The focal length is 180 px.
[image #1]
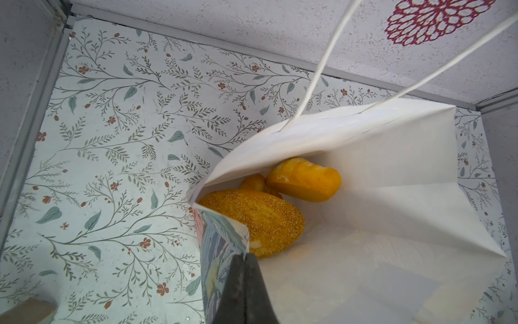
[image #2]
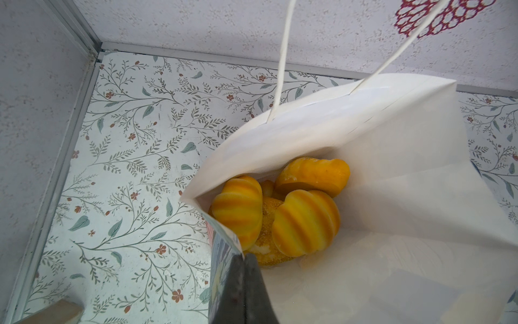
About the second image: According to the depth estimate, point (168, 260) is 32.2 centimeters from the camera.
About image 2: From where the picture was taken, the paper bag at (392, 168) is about 16.7 centimeters away.
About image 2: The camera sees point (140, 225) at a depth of 33.3 centimeters.
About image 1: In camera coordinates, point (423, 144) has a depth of 14.5 centimeters.
